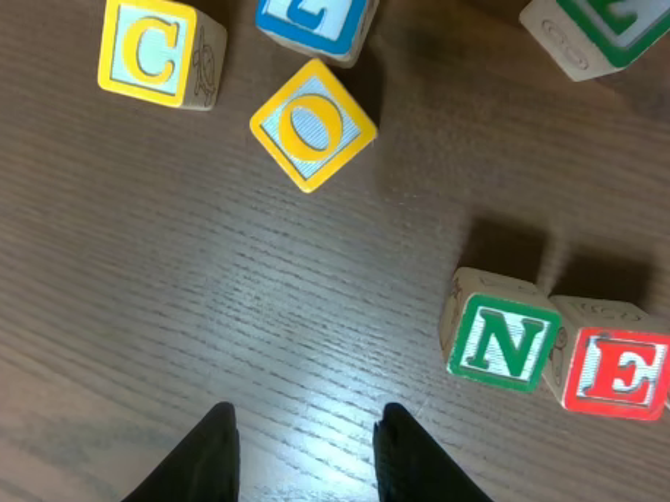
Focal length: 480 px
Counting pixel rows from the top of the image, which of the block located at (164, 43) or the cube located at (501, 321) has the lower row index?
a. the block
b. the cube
a
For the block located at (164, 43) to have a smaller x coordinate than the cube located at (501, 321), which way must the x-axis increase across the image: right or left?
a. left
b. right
b
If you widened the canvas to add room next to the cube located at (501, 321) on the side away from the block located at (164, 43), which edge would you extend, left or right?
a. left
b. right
b
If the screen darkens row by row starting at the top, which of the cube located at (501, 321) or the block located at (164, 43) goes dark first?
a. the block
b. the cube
a
